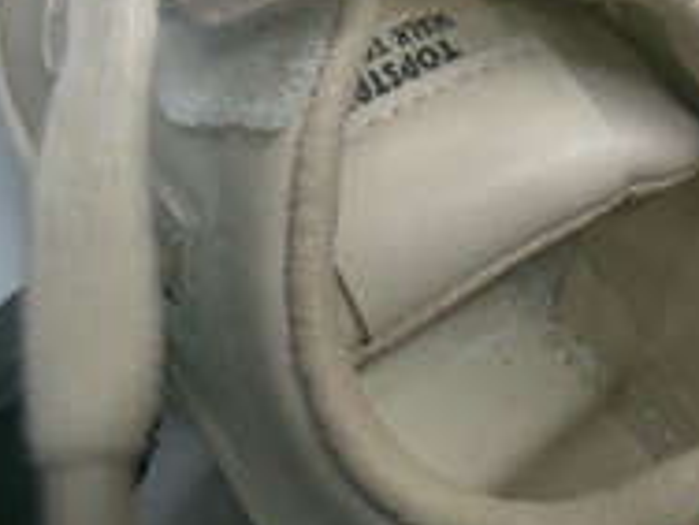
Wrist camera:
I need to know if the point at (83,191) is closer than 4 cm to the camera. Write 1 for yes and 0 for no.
0
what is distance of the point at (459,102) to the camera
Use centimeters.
Maybe 9.1 cm.
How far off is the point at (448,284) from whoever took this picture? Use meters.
Estimated at 0.087 m.
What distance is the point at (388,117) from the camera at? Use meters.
Somewhere near 0.090 m.
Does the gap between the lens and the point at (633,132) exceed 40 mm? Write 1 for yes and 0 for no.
1
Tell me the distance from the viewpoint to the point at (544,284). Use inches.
The depth is 3.7 in.
